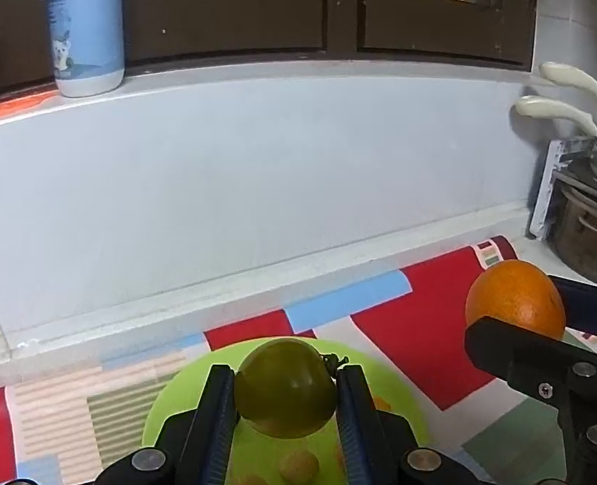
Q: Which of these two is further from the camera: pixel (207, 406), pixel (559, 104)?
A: pixel (559, 104)
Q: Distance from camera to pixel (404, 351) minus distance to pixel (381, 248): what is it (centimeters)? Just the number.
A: -9
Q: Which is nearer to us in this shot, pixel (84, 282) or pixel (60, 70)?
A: pixel (60, 70)
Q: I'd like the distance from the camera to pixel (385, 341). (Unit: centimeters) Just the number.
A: 43
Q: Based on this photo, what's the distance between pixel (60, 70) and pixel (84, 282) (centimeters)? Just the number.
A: 18
